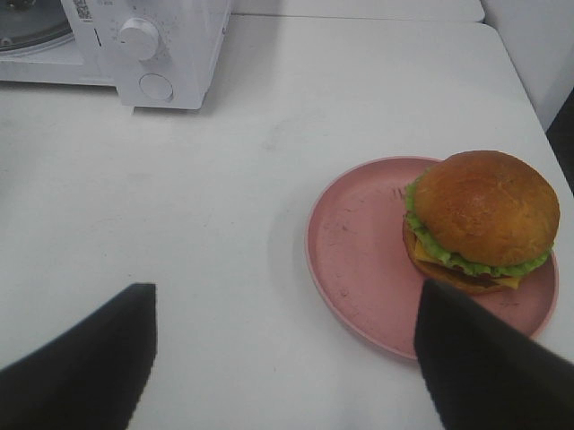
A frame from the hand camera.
[request] Okay, the round pink plate @ (359, 260) versus the spot at (525, 396): which one's closer to the camera?
[reply] The spot at (525, 396)
[request] Okay, the spot at (302, 125) versus the spot at (161, 413): which one's closer to the camera?
[reply] The spot at (161, 413)
[request] Okay, the spot at (2, 35) versus the spot at (452, 235): which one's closer to the camera?
[reply] The spot at (452, 235)
[request] Okay, the spot at (489, 63) versus the spot at (497, 326): which one's closer to the camera?
[reply] The spot at (497, 326)
[request] The round pink plate @ (359, 260) to the spot at (161, 413), how far?
[reply] 0.199 m
